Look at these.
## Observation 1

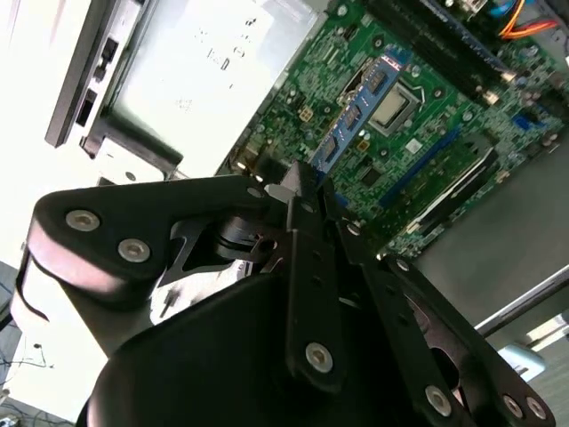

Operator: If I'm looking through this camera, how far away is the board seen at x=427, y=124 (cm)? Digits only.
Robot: 35.1
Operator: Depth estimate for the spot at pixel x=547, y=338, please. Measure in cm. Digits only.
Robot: 48.9
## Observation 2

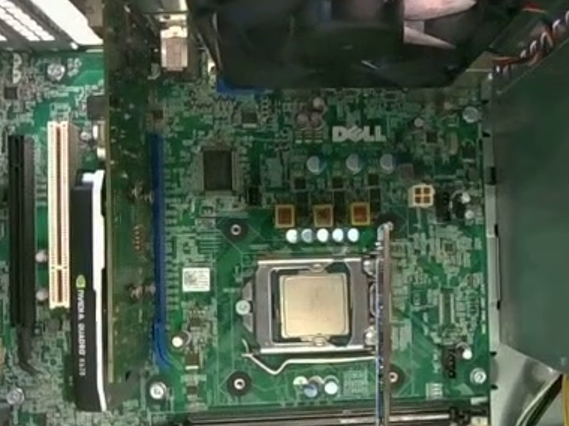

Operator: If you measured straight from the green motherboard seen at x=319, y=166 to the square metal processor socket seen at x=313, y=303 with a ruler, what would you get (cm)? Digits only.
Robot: 6.8
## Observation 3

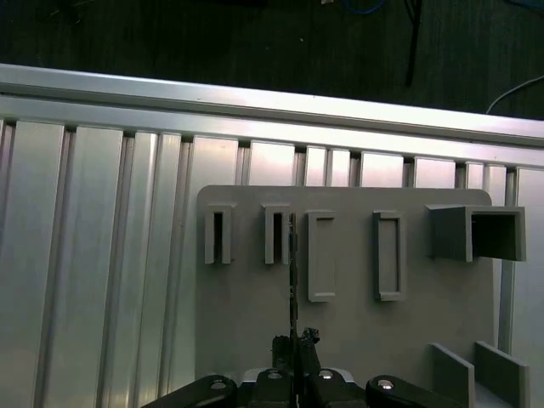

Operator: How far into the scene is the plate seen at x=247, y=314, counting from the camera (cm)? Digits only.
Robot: 22.4
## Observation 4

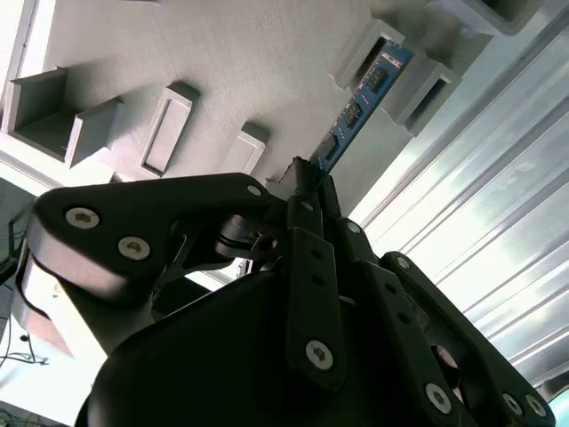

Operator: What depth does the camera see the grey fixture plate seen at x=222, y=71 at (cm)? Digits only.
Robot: 19.8
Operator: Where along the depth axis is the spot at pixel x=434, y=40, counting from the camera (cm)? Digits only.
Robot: 18.2
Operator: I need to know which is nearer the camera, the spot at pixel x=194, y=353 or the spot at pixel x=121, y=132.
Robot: spot at pixel x=194, y=353
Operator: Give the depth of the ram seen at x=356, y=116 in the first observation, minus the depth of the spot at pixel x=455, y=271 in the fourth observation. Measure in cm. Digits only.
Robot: -11.6
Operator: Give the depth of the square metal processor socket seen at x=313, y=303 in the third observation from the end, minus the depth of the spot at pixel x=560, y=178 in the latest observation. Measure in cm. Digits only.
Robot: 6.4
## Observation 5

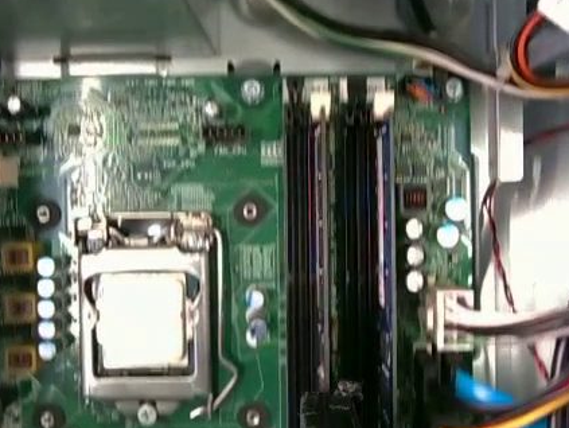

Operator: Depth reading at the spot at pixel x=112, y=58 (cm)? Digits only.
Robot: 19.7
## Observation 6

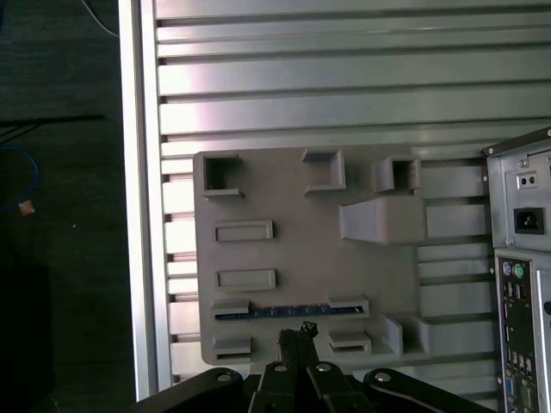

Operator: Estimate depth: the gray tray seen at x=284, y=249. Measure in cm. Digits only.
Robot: 33.2
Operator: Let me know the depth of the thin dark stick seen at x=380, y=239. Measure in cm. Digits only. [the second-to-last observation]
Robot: 17.5
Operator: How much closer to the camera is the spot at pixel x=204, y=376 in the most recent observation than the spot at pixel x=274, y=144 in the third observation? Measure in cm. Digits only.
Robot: 12.8
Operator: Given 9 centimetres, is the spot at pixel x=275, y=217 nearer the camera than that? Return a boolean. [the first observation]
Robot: False
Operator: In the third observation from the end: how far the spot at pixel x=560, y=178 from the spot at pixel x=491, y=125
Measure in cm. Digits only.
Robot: 6.2
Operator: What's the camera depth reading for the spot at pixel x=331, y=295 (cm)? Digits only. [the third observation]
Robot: 21.6
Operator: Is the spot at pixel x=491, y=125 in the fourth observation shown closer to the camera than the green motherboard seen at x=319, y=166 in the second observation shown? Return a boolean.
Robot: True
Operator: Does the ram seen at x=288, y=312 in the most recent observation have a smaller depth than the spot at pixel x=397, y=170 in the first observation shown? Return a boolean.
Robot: True
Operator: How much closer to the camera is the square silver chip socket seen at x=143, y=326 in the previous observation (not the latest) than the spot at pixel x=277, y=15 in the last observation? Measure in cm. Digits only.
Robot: 15.6
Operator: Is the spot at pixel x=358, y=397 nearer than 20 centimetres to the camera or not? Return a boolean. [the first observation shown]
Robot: True
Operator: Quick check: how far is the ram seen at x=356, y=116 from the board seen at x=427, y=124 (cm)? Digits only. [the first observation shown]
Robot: 23.7
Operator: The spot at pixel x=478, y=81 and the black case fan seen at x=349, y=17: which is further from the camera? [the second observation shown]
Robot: spot at pixel x=478, y=81
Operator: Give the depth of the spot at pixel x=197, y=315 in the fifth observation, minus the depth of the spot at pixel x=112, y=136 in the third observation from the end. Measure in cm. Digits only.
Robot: -3.2
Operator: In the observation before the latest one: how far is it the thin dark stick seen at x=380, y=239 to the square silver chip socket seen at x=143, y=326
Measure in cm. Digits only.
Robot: 8.8
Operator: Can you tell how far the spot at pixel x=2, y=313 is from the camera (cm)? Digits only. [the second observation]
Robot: 29.3
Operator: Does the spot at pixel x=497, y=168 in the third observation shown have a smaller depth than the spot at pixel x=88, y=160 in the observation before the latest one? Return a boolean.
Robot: False
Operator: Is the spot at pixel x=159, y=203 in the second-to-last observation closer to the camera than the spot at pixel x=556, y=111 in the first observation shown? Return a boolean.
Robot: True
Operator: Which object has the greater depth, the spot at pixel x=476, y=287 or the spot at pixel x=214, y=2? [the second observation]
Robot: spot at pixel x=476, y=287
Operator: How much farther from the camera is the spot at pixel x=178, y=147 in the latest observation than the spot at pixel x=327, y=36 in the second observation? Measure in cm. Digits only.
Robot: 14.6
